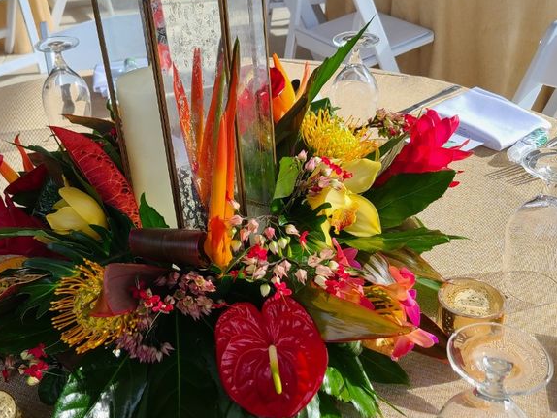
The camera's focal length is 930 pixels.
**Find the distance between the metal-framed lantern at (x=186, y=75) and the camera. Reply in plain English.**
It's 83.9 cm away.

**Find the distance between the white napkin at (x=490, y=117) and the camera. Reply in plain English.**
It's 137.2 cm away.

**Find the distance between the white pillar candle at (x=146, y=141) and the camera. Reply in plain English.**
It's 88.4 cm away.

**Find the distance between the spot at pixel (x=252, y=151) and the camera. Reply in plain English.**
It's 92.9 cm away.

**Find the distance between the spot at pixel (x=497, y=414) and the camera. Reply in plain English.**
It's 80.6 cm away.

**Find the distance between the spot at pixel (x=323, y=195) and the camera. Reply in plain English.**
It's 89.9 cm away.

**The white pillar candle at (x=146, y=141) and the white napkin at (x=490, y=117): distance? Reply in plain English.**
Estimated: 67.3 cm.

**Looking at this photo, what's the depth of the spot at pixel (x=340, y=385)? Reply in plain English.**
86.8 cm from the camera.

